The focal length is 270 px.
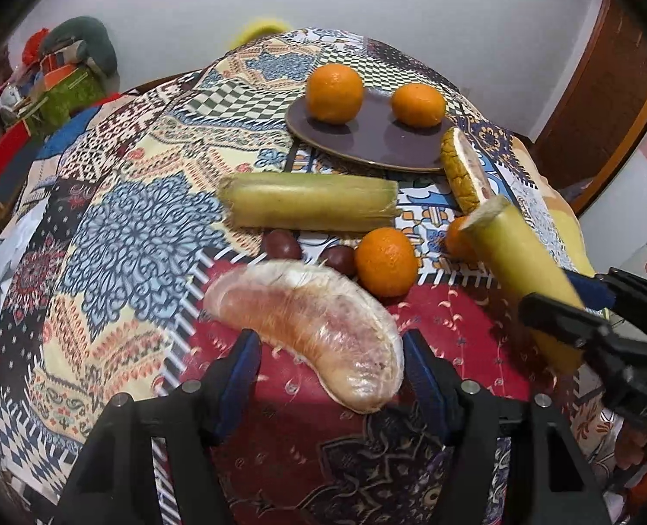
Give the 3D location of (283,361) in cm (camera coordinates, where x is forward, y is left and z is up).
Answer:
(11.6, 1.9, -4.6)

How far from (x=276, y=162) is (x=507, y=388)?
0.225 meters

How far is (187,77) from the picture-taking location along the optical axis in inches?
11.36

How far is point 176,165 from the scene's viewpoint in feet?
0.618

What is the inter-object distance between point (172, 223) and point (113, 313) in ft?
0.231

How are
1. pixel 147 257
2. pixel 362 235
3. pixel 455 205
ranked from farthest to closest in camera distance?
pixel 455 205
pixel 362 235
pixel 147 257

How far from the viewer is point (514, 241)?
0.351 ft

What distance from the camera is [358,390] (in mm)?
99

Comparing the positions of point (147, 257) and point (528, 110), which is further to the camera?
point (528, 110)

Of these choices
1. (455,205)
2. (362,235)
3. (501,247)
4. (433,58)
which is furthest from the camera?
(433,58)

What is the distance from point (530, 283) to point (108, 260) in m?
0.238

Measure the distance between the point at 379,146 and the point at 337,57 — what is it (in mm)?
346

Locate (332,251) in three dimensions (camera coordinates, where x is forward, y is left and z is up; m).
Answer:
(0.147, -0.005, 0.006)

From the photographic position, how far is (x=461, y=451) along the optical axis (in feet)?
0.154

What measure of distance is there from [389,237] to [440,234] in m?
0.067

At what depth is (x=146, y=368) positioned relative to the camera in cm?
10.2

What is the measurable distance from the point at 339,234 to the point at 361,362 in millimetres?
89

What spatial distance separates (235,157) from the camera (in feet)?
0.667

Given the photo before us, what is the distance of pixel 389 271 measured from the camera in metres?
0.127

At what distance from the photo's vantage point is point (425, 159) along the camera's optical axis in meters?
0.219

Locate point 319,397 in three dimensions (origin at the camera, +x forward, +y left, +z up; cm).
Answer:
(10.6, 0.2, -5.9)

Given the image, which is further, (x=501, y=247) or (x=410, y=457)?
(x=501, y=247)

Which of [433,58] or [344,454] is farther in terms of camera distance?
[433,58]
